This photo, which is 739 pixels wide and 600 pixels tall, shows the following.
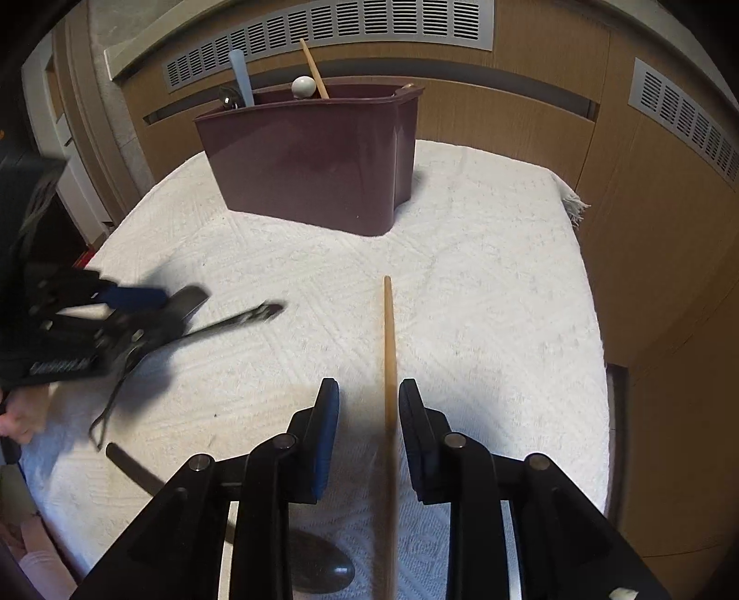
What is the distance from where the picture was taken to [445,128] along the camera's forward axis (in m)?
0.315

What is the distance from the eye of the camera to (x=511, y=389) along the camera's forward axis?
132mm

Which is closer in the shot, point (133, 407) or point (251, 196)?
point (133, 407)

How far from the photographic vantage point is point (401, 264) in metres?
0.188

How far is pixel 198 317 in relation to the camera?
17.2cm

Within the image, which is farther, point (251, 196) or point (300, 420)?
point (251, 196)

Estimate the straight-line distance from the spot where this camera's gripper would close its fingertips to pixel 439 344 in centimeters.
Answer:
4.8

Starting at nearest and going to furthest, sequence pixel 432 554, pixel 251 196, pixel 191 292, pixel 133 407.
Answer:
pixel 432 554 < pixel 133 407 < pixel 191 292 < pixel 251 196

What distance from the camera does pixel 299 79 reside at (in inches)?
6.70

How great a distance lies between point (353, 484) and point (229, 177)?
0.252 m

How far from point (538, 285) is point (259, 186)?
0.228 metres

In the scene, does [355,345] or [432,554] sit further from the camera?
[355,345]

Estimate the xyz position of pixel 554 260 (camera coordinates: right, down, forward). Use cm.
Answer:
(14.6, -4.2, 18.7)

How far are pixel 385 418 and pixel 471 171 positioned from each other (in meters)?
0.276

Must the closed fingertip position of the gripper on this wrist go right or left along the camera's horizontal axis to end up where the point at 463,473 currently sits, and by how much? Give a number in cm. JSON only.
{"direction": "right", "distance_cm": 2.4}

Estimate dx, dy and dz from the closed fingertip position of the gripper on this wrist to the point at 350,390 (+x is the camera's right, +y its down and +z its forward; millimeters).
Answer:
(-10, 2, 9)

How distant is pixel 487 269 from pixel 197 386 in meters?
0.200

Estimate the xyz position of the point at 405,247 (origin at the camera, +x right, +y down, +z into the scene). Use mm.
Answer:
(27, -47, 199)

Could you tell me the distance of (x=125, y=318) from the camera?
0.128 meters

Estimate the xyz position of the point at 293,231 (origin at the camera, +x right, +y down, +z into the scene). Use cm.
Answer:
(-6.0, -6.6, 21.8)

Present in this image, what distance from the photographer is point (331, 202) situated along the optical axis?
0.195 metres

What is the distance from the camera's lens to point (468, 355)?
0.479 ft

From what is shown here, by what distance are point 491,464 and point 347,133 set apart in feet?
0.575

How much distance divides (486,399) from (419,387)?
1.40 inches

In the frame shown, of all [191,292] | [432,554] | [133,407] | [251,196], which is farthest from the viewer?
[251,196]

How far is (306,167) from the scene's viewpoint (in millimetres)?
176

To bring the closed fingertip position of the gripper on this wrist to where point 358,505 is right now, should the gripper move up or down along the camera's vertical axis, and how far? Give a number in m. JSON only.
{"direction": "down", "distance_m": 0.048}
